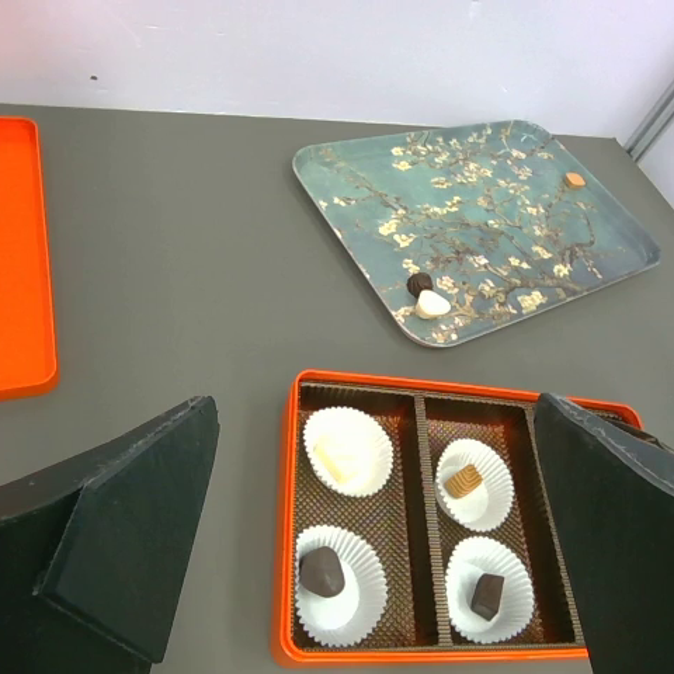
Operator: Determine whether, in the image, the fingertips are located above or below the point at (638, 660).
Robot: above
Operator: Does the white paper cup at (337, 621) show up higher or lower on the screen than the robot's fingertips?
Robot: lower
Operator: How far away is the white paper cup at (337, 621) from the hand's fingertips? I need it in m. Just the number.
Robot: 0.282
